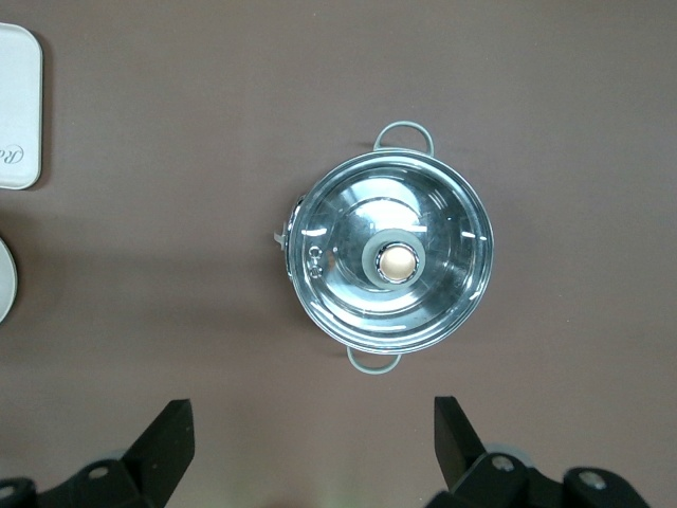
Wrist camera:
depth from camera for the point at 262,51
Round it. 0.57 m
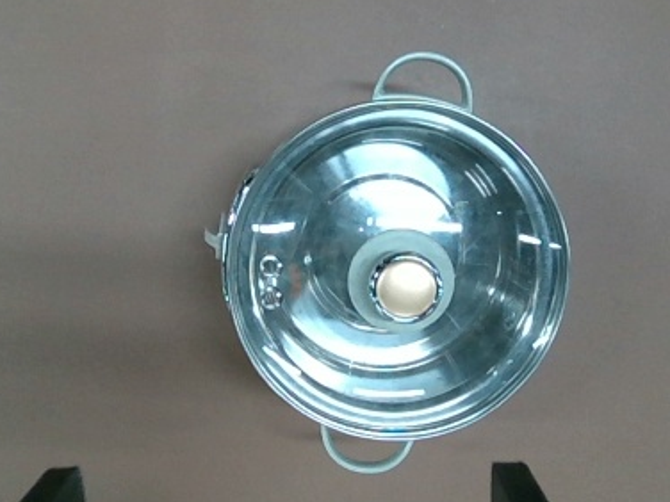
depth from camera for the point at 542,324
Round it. 0.51 m
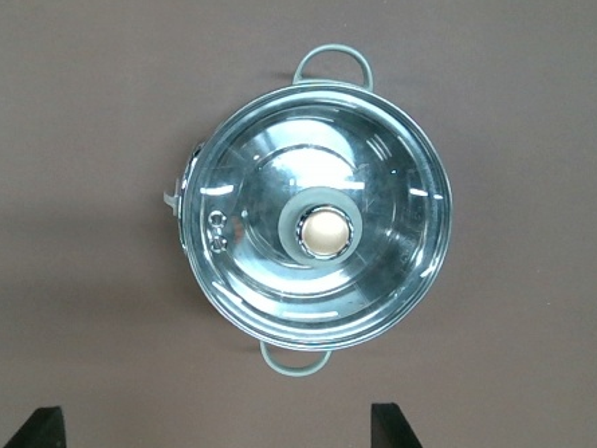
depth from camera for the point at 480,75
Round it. 0.59 m
